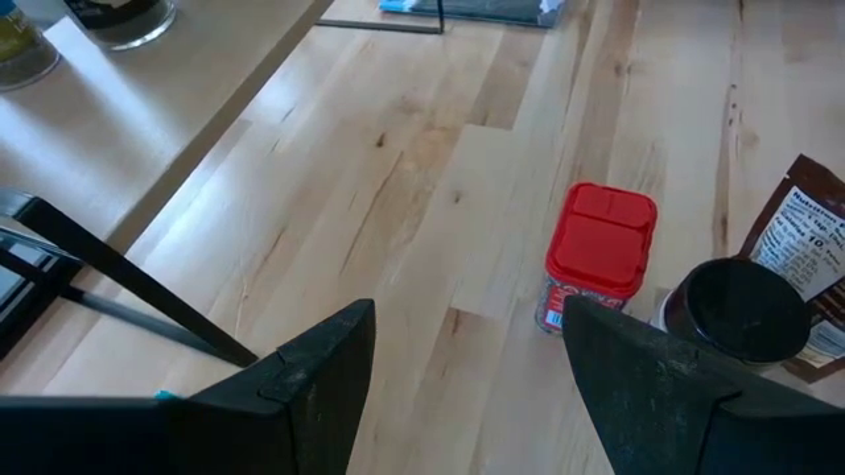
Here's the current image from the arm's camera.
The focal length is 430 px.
Prompt: If a portrait-mode effect kept the foreground crisp and blurred the background, which of the black lid or the black-lidded jar seen at (124, 24) would end up sharper?
Response: The black lid

Prompt: To keep a tool well away from the black-lidded jar seen at (124, 24), on which side of the packet seen at (794, 244) should it wait, left or right in the image?
Response: Right

Prompt: Scanning this photo from bottom to top, which do you reach first, the green-lidded jar seen at (31, 57) or the packet seen at (794, 244)?
Response: The packet

Prompt: If a cloth is pulled across the picture starting from the right edge, which gets covered first: the black-lidded jar seen at (124, 24) or the black lid?
Response: The black lid

Prompt: If the photo were mistakenly rotated 180 degrees and then flipped left-to-right, which side of centre would the green-lidded jar seen at (31, 57) be on, left or right?
Response: Left

Prompt: A robot ignoring depth compares the image sizes of the black lid and the black-lidded jar seen at (124, 24). Would it overestimate or underestimate the true size of the black-lidded jar seen at (124, 24) relative to the black lid?
Response: Underestimate

